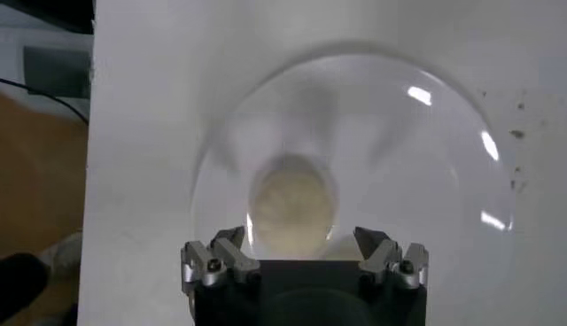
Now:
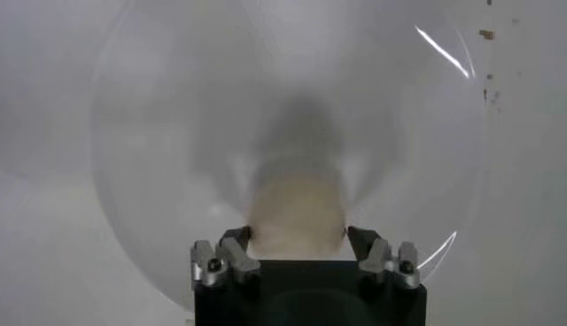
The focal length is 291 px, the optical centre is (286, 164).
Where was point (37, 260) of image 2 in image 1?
[139, 303]
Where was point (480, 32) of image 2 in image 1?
[512, 132]
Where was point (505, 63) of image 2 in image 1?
[532, 159]
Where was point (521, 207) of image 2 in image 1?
[541, 283]
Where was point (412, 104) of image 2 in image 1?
[449, 192]
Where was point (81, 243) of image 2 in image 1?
[173, 291]
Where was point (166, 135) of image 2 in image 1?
[247, 211]
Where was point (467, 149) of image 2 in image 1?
[495, 231]
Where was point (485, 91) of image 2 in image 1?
[513, 182]
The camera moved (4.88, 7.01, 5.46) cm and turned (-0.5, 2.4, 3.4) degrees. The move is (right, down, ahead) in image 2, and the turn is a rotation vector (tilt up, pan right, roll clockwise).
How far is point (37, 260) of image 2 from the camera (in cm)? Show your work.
Match in image 1: (139, 303)
Lens distortion: small
With the camera's turn undone = (139, 303) rotated by (0.5, -2.4, -3.4) degrees = (133, 312)
Parallax in x = 133 − 37 = 96 px
Pixels from centre = 133 − 286 = -153 px
Depth = (focal length × move right − pixels from centre × move ahead) ÷ parallax = (291 × 4.88 − (-153) × 5.46) ÷ 96 = (1420.08 − (-835.38)) ÷ 96 = 2255.46 ÷ 96 = 23.5 cm
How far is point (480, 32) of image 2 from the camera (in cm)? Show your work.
Match in image 1: (512, 132)
Lens distortion: small
With the camera's turn undone = (512, 132) rotated by (0.5, -2.4, -3.4) degrees = (491, 118)
Parallax in y = 118 − 32 = 86 px
Pixels from centre = 118 − 164 = -46 px
Depth = (focal length × move down − pixels from centre × move ahead) ÷ parallax = (291 × 7.01 − (-46) × 5.46) ÷ 86 = (2039.91 − (-251.16)) ÷ 86 = 2291.07 ÷ 86 = 26.6 cm
